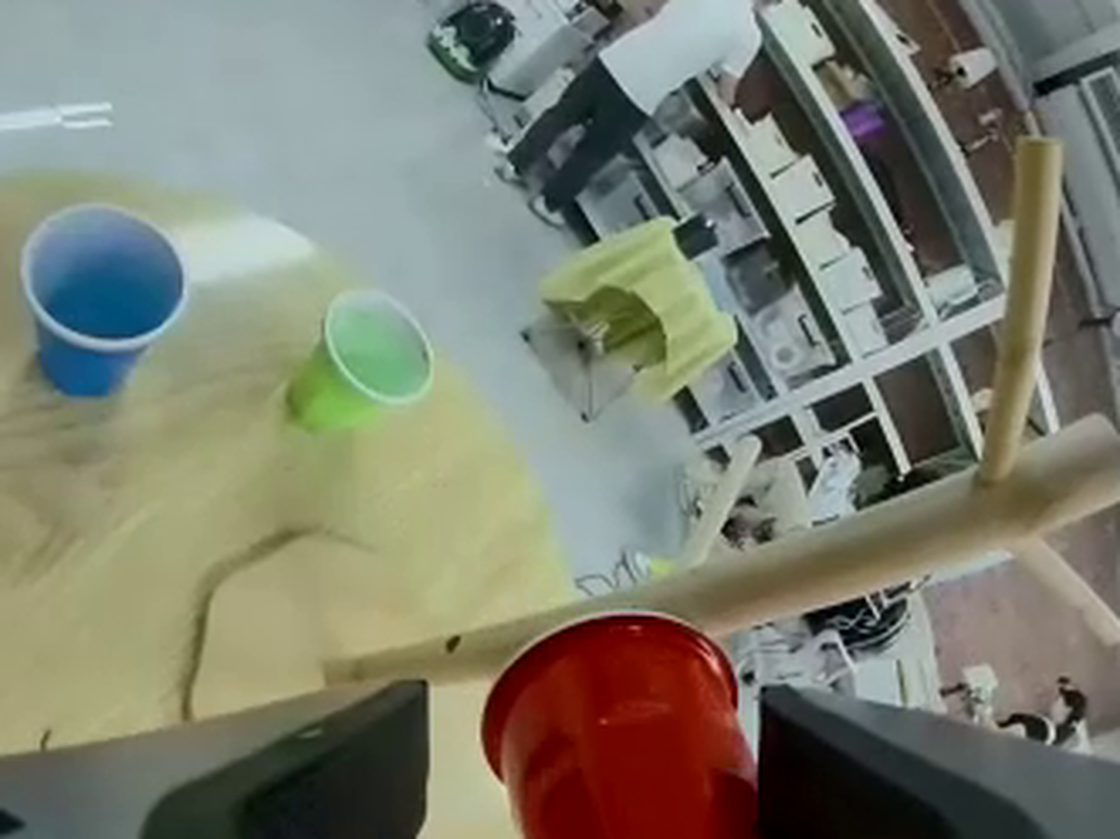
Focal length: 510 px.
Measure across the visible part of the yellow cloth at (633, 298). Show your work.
Physical size: about 55.8 cm
Edges: (597, 247), (691, 379)
Size in pixels = sqrt((691 - 597)^2 + (379 - 247)^2) = 162 px
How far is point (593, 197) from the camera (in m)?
2.594
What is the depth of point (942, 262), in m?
2.677
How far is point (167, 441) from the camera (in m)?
0.234
